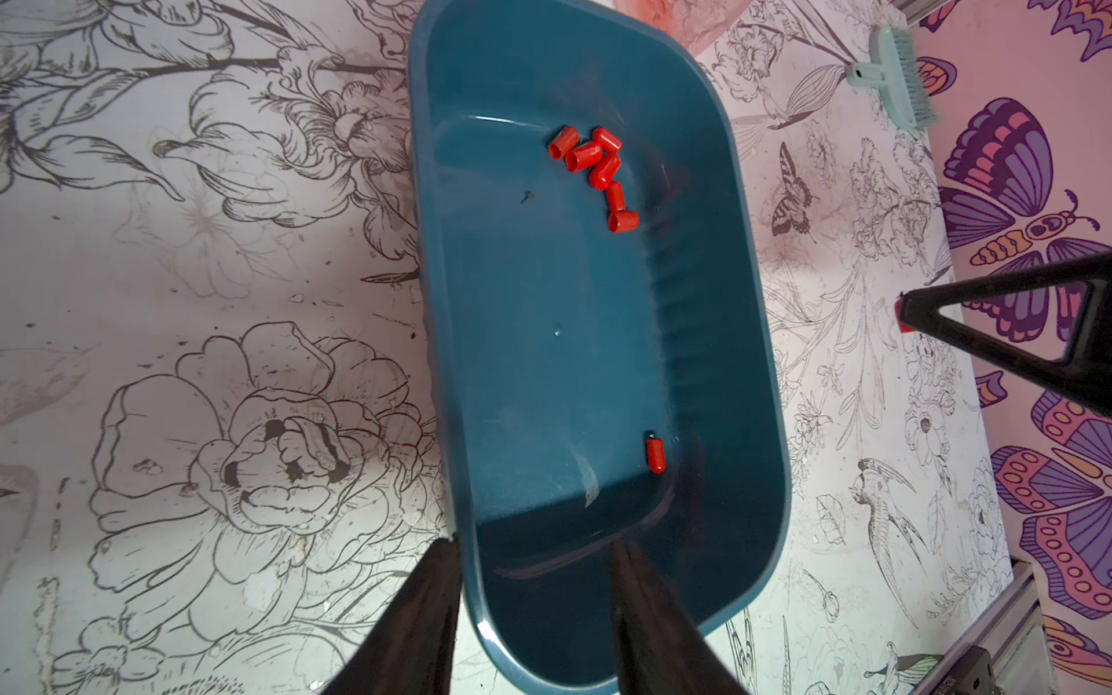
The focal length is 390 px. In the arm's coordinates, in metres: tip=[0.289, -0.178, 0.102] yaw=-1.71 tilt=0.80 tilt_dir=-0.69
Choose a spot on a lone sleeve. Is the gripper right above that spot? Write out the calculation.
Lone sleeve: at (655, 455)
Going straight down, the gripper lands at: (439, 500)
Error right in the image ≈ 0.119 m
Error up in the image ≈ 0.015 m
Image right, in the arm's axes = (cos(yaw), sin(yaw)) = (cos(-1.71), sin(-1.71)) = (-0.139, -0.990)
Image up, in the arm's axes = (-sin(yaw), cos(yaw)) = (0.990, -0.139)
Move = error right × image right + error up × image up = 0.119 × (-0.139, -0.990) + 0.015 × (0.990, -0.139) = (-0.002, -0.120) m
New position = tip + move = (0.289, -0.178) + (-0.002, -0.120) = (0.287, -0.298) m
Distance to move = √((-0.002)² + (-0.120)²) = 0.120 m
Lined up (within 0.02 m)? 0.120 ≥ 0.02, so no
